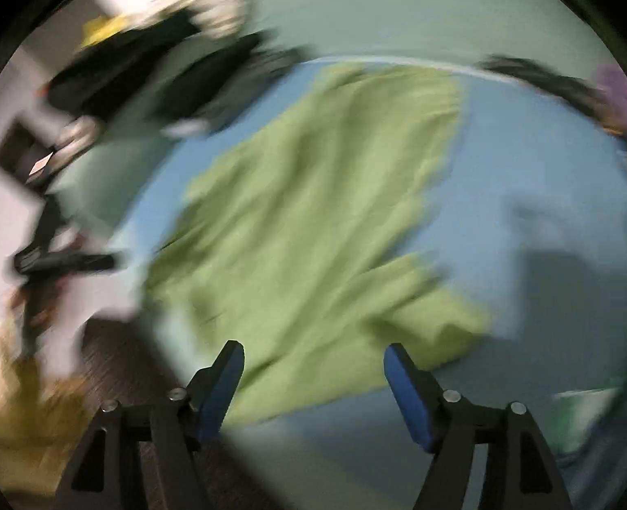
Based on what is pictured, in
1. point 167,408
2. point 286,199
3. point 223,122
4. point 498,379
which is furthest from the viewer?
point 223,122

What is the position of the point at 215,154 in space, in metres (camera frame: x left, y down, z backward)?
(0.182, -0.190, -0.419)

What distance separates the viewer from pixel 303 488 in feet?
0.531

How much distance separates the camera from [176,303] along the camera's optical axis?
11.96 inches

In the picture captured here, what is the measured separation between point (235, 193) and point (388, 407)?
298 millimetres

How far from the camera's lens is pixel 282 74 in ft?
1.548

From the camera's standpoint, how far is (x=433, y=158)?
24.5 cm

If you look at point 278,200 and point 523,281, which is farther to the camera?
point 278,200

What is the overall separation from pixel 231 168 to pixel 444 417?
0.350 meters

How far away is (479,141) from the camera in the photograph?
23.1 cm

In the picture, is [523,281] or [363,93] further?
[363,93]

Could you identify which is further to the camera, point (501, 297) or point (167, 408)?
point (501, 297)

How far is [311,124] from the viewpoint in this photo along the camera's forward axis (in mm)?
287

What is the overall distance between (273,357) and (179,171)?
1.412 feet

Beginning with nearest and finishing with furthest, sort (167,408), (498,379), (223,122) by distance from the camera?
(167,408) → (498,379) → (223,122)

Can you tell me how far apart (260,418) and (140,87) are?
697mm

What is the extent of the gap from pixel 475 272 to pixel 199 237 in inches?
12.80

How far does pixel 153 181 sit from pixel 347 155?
48.1 centimetres

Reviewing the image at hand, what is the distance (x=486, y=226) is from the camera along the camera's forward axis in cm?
20.4

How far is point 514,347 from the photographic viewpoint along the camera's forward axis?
154 mm

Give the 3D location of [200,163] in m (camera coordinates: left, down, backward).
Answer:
(0.213, -0.177, -0.424)

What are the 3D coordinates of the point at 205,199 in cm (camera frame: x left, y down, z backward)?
(15.2, -8.0, -32.7)

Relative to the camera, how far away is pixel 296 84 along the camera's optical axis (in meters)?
0.420
